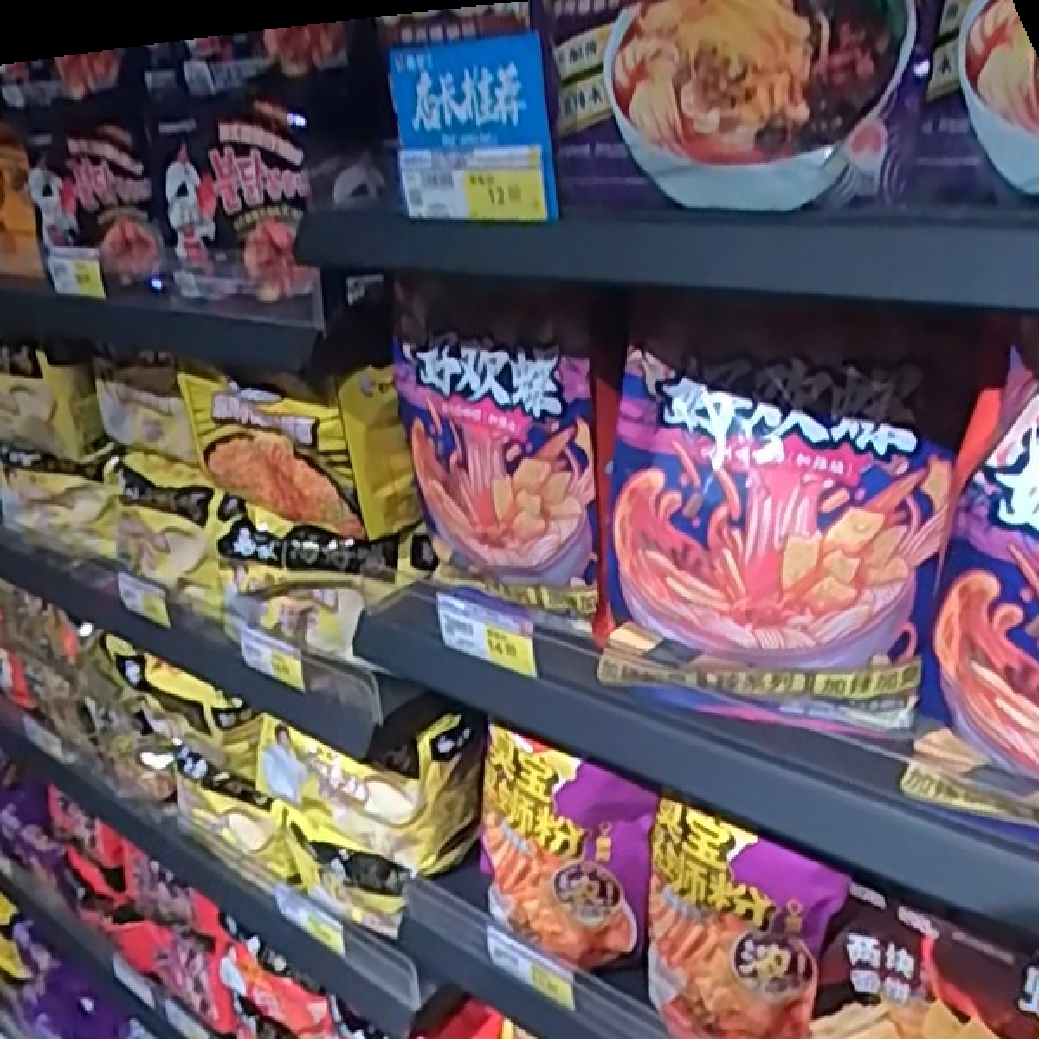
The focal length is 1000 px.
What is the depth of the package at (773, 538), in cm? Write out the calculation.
Opposite edges: (790, 358), (790, 718)
True span ~ 19.2 cm
Apparent span = 718 - 358 = 360 px
Depth = focal length * true span / apparent span = 1000 * 19.2 / 360 = 53.3 cm
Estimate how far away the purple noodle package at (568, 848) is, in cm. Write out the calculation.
Opposite edges: (568, 753), (569, 964)
True span ~ 14.7 cm
Apparent span = sqrt((569 - 568)**2 + (964 - 753)**2) = 211 px
Depth = focal length * true span / apparent span = 1000 * 14.7 / 211 = 69.7 cm
